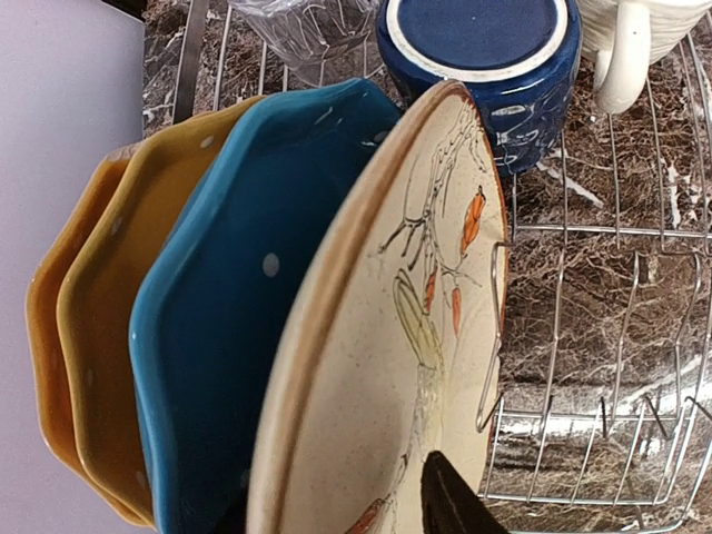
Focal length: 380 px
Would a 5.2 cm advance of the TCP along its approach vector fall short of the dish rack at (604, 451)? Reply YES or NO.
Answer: YES
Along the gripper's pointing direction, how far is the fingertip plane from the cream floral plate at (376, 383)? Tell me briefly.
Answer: Approx. 0.8 cm.
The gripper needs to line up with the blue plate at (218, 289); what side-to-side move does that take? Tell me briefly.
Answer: Approximately 2.9 cm left.
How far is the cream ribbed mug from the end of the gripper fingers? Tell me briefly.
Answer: Close to 18.6 cm.
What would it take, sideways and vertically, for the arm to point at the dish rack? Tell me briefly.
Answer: 17.0 cm right and 10.4 cm down, then it's aligned.
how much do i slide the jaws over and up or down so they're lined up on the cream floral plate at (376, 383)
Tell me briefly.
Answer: You'd go 0.5 cm right and 2.5 cm up.
